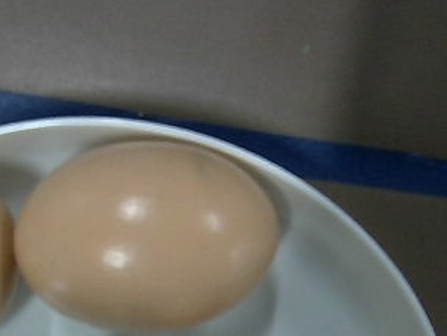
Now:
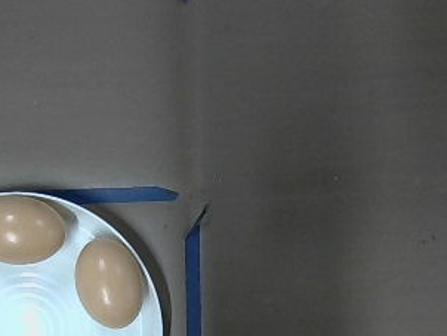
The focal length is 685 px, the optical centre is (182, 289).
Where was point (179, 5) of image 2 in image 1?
out of view
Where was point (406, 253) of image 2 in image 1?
out of view
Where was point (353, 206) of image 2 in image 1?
out of view
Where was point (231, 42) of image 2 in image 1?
out of view
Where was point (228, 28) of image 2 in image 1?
out of view
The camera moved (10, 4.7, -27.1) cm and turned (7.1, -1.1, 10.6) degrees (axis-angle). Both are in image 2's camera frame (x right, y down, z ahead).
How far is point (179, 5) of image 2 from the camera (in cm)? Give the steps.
In image 1: out of view, so can't triangulate
Estimated depth: about 43.1 cm
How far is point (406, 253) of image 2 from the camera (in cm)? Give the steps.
In image 1: out of view, so can't triangulate
Estimated depth: about 45.7 cm
